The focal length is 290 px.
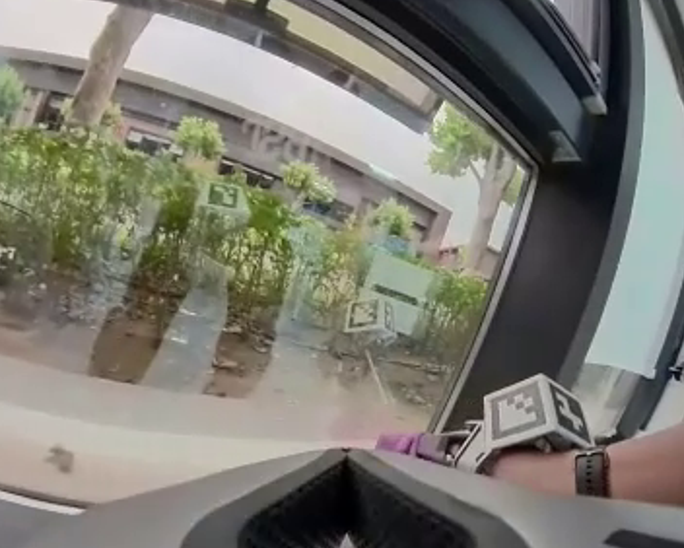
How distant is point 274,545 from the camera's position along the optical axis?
5.8cm

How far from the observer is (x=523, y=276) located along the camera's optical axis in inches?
14.07

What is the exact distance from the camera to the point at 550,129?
0.916 feet

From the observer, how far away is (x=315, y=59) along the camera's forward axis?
0.842 ft

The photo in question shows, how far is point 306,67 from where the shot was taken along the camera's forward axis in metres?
0.257

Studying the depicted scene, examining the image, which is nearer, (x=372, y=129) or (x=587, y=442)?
(x=587, y=442)

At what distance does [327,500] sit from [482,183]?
15.05 inches

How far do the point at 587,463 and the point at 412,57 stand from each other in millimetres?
387

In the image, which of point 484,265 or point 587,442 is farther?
point 484,265

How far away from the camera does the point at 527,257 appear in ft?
1.172

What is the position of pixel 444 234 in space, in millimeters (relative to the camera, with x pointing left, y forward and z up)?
(-125, 351, 51)

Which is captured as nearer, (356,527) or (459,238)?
(356,527)

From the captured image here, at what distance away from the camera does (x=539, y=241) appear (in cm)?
34.7

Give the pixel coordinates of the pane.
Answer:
[154,206]

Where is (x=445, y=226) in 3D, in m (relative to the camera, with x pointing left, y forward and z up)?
(-0.127, 0.350, 0.060)

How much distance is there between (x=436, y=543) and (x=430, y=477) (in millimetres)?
22

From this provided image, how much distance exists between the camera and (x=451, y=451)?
27.7cm

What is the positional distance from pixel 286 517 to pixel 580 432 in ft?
0.878
